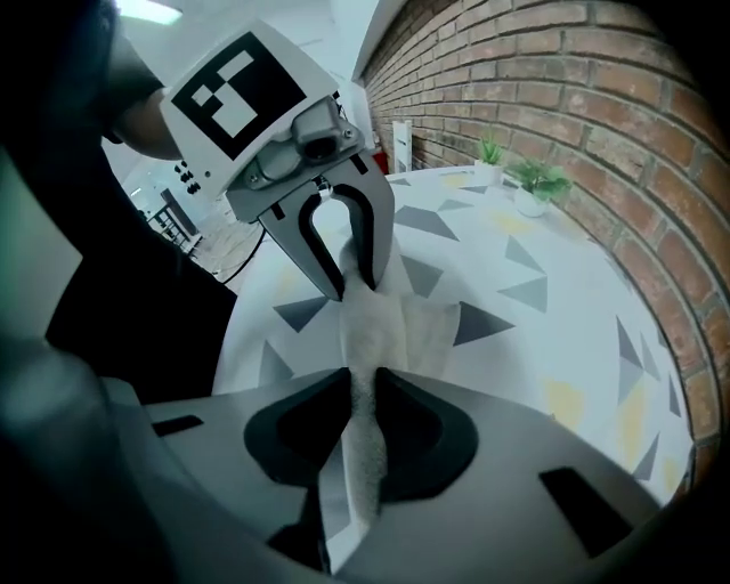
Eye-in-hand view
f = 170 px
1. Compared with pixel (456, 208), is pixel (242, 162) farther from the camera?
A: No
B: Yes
A
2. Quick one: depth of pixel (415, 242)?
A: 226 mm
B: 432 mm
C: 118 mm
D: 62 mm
A
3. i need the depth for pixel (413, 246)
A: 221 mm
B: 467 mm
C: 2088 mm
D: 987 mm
A
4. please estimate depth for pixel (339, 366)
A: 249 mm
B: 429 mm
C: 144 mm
C
